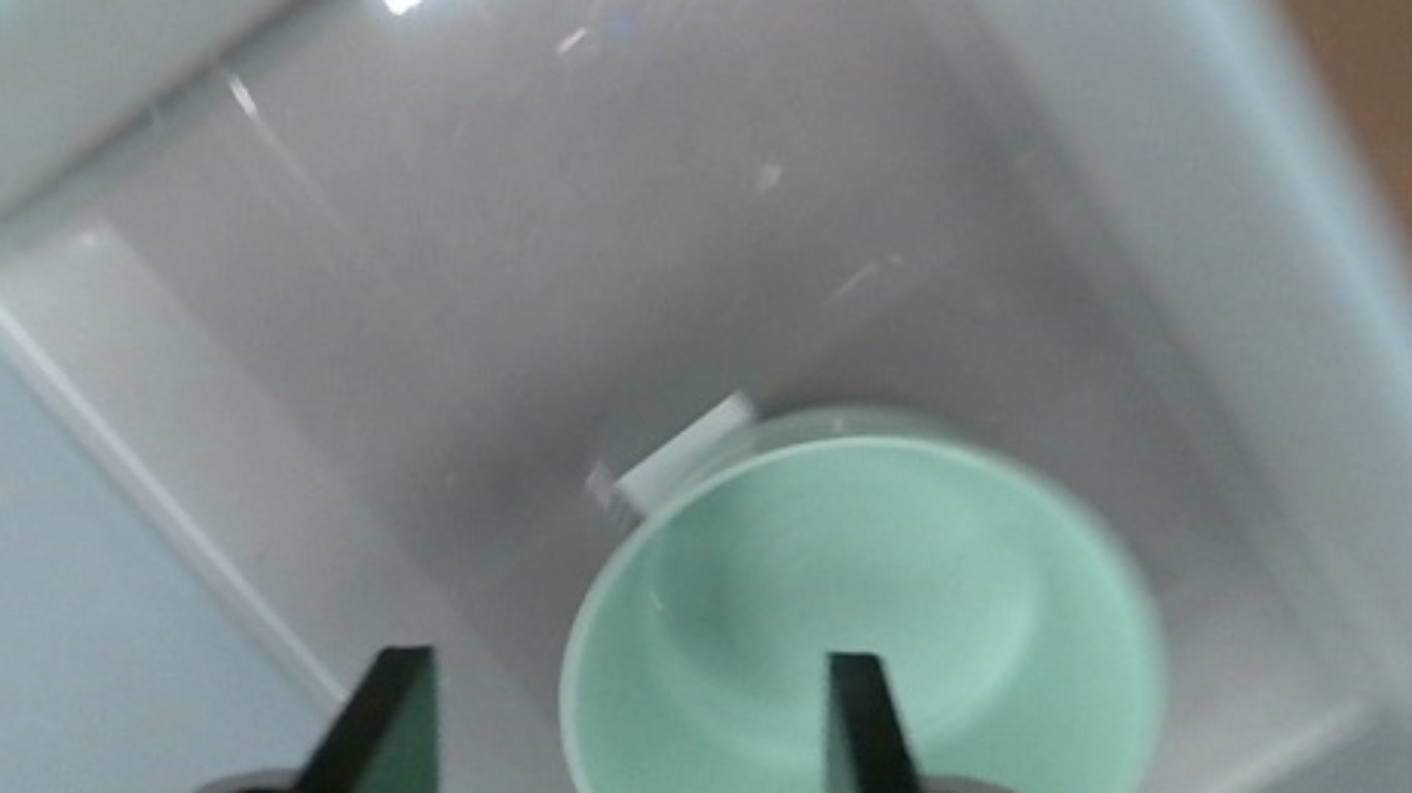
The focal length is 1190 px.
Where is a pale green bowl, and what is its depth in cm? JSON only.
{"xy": [840, 531], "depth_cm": 28.8}
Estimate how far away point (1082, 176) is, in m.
0.27
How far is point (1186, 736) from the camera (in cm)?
31.0
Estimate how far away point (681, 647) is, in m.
0.29
